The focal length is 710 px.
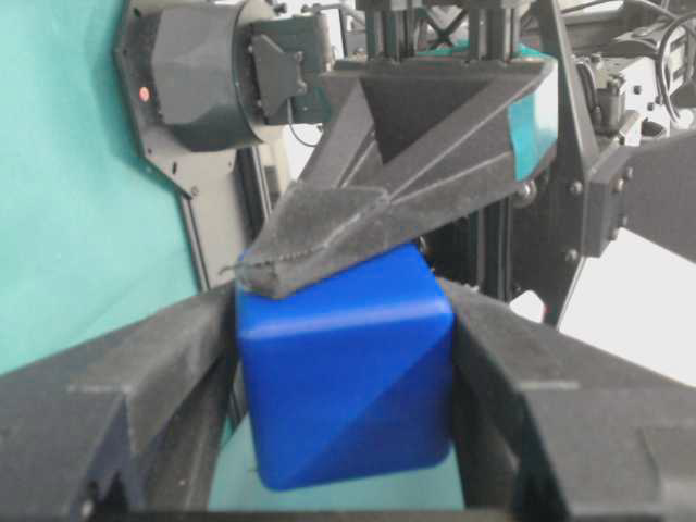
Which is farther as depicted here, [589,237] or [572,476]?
[589,237]

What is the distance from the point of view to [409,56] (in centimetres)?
18.9

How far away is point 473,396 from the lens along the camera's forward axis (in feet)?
0.422

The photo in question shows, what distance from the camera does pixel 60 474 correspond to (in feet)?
0.258

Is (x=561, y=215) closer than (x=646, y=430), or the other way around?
(x=646, y=430)

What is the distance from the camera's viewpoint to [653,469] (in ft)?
0.254

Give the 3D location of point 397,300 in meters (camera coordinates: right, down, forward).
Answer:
(0.010, 0.005, 0.124)

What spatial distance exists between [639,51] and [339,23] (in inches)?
10.09

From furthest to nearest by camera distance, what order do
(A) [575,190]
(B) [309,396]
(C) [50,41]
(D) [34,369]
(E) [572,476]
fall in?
(C) [50,41], (A) [575,190], (B) [309,396], (D) [34,369], (E) [572,476]

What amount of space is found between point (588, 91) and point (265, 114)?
0.366 metres

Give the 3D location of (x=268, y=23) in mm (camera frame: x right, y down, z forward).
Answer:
(-56, -190, 539)

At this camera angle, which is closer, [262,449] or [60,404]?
[60,404]

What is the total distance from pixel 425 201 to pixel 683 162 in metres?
0.110

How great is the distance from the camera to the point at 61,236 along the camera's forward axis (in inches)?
19.09

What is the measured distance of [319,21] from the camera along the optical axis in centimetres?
52.9

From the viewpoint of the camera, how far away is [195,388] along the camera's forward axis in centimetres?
12.6

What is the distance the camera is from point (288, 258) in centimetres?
12.8

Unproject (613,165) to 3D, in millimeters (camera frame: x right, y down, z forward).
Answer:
(81, -32, 210)

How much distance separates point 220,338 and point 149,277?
473mm

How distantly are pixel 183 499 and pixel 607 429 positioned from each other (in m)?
0.069

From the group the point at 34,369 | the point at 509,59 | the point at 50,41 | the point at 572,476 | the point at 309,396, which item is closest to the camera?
the point at 572,476

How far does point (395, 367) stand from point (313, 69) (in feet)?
1.477

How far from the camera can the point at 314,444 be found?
0.426 ft
